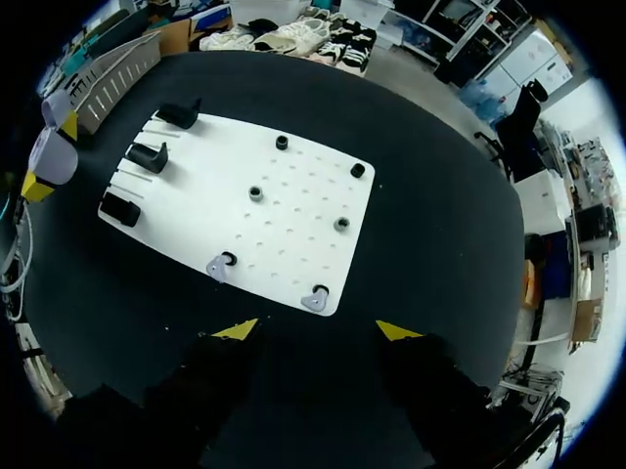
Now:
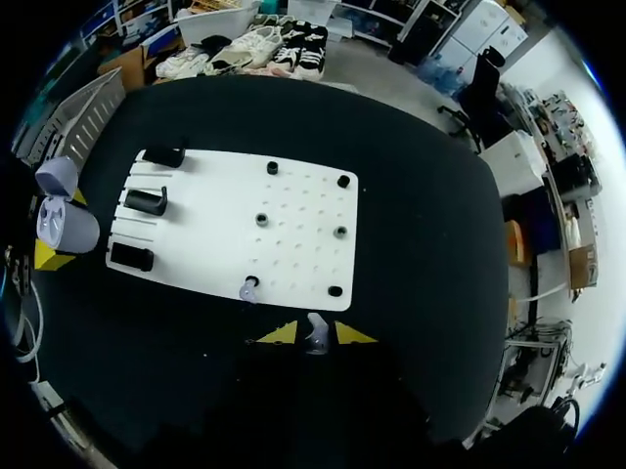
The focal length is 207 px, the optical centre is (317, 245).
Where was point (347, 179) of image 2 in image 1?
[362, 169]
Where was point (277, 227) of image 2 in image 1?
[271, 205]
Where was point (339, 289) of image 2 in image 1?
[326, 290]
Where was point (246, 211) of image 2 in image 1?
[243, 183]
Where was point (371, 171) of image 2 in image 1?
[393, 169]
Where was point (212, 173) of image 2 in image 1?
[220, 139]
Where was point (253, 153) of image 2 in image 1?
[266, 126]
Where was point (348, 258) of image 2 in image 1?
[345, 256]
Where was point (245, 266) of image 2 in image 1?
[227, 240]
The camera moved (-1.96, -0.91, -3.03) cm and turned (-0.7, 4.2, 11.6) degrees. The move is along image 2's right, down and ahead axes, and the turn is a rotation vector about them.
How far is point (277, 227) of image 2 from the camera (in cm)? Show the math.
Match in image 1: (271, 205)
Lens distortion: small
Corrected for the turn = (271, 205) rotated by (0.7, -4.2, -11.6) degrees = (247, 213)
Disparity in x = 247 - 277 = -30 px
Pixels from centre = 247 - 317 = -70 px
Depth = (focal length * move right - pixels from centre * move ahead) / disparity = (207 * (-1.96) - (-70) * (-3.03)) / (-30) = (-405.72 - 212.1) / (-30) = -617.82 / (-30) = 20.6 cm
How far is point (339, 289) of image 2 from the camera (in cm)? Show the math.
Match in image 1: (326, 290)
Lens distortion: small
Corrected for the turn = (326, 290) rotated by (0.7, -4.2, -11.6) degrees = (319, 286)
Disparity in x = 319 - 339 = -20 px
Pixels from centre = 319 - 317 = 2 px
Depth = (focal length * move right - pixels from centre * move ahead) / disparity = (207 * (-1.96) - 2 * (-3.03)) / (-20) = (-405.72 - (-6.06)) / (-20) = -399.66 / (-20) = 20.0 cm
